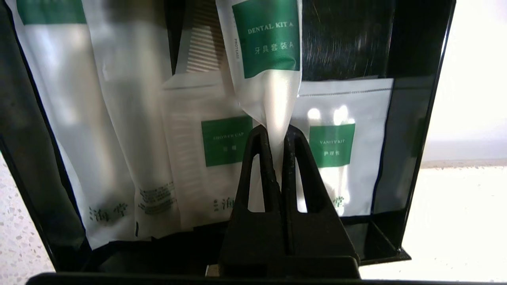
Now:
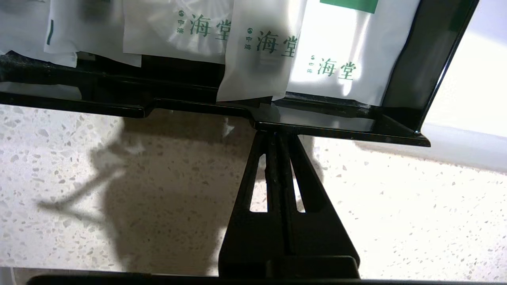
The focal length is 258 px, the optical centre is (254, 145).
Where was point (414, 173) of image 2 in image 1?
[436, 182]
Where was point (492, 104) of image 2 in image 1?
[496, 106]
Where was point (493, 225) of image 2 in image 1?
out of view
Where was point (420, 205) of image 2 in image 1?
[449, 210]
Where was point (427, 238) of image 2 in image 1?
[467, 240]
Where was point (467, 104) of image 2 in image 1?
[471, 111]
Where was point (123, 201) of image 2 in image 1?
hidden
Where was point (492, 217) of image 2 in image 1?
out of view
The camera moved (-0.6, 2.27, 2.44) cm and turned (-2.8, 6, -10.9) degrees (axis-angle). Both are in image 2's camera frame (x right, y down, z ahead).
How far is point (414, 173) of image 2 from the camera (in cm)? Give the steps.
Match in image 1: (436, 182)
Lens distortion: small
With the camera's turn undone = (436, 182) rotated by (2.8, -6, 10.9) degrees = (389, 196)
Shift in x = 389 − 414 = -25 px
Pixels from centre = 389 − 254 = 135 px
Depth = (focal length × move right − pixels from centre × move ahead) / shift = (258 × (-0.6) − 135 × 2.44) / (-25) = (-154.8 − 329.4) / (-25) = -484.2 / (-25) = 19.4 cm
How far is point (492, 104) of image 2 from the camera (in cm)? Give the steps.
Match in image 1: (496, 106)
Lens distortion: small
With the camera's turn undone = (496, 106) rotated by (2.8, -6, 10.9) degrees = (454, 137)
Shift in x = 454 − 492 = -38 px
Pixels from centre = 454 − 254 = 200 px
Depth = (focal length × move right − pixels from centre × move ahead) / shift = (258 × (-0.6) − 200 × 2.44) / (-38) = (-154.8 − 488) / (-38) = -642.8 / (-38) = 16.9 cm
